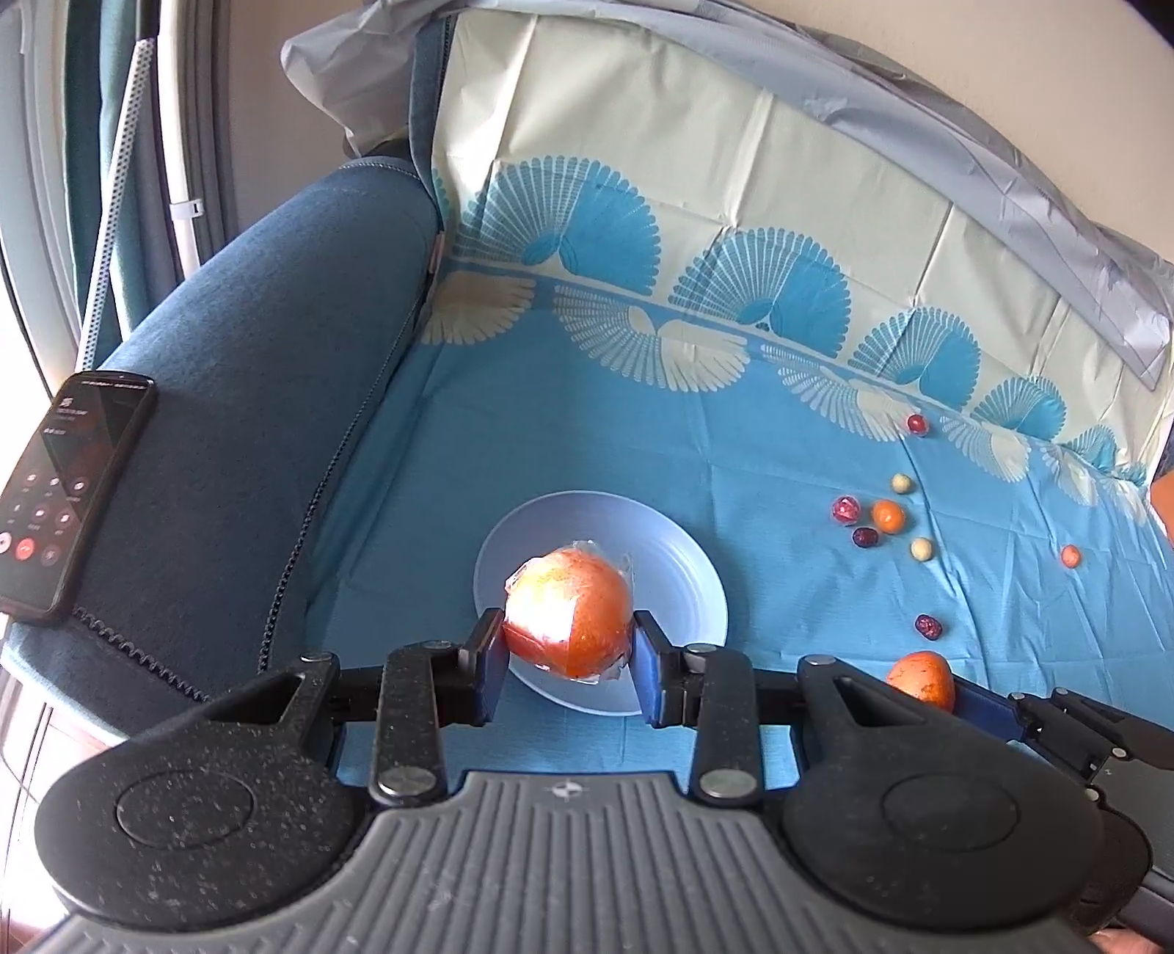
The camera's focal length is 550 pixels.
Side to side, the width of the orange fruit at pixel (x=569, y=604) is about 1.3 inches.
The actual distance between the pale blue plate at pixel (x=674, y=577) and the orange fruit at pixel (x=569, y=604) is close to 12.5 inches.
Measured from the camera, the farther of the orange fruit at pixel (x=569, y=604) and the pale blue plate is the pale blue plate.
